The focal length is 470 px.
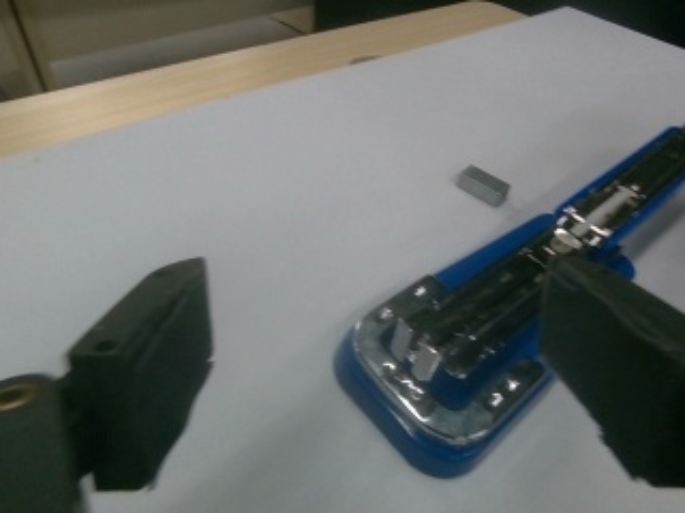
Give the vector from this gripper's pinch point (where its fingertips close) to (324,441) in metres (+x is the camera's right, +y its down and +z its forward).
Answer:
(-0.012, 0.050, 0.029)

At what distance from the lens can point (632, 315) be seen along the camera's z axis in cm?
7.2

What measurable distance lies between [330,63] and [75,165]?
0.23 metres

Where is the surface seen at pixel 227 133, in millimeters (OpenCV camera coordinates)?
(-63, -68, 254)

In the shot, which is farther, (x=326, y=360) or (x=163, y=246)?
(x=163, y=246)

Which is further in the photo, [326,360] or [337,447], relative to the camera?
[326,360]

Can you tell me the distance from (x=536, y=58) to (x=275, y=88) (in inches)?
8.49

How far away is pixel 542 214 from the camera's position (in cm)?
21.3

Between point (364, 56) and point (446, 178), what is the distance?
20.0 cm

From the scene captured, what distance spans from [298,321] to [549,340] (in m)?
0.10

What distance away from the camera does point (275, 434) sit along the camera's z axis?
0.469 feet

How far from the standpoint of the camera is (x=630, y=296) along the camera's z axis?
0.08 meters

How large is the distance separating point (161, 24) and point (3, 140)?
1244 mm

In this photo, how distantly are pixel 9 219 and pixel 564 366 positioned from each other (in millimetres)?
215

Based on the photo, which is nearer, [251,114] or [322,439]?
[322,439]

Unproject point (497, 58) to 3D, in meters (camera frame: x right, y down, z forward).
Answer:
(0.120, -0.154, 0.364)

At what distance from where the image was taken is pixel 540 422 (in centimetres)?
15.6

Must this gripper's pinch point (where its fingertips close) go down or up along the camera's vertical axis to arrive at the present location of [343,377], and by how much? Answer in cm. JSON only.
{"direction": "down", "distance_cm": 3.3}

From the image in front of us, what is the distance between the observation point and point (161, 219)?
204 millimetres

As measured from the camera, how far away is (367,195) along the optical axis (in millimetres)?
230

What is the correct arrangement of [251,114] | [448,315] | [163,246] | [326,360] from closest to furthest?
[448,315] < [326,360] < [163,246] < [251,114]

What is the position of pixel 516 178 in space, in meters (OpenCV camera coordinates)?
(0.094, -0.042, 0.254)

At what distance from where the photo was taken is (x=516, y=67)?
0.36m

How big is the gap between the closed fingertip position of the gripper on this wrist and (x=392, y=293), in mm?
76

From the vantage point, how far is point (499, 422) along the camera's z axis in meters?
0.14

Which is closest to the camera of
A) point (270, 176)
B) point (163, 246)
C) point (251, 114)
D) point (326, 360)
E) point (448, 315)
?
point (448, 315)

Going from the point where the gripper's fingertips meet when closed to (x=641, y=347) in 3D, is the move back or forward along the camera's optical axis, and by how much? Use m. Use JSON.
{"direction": "back", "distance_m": 0.045}
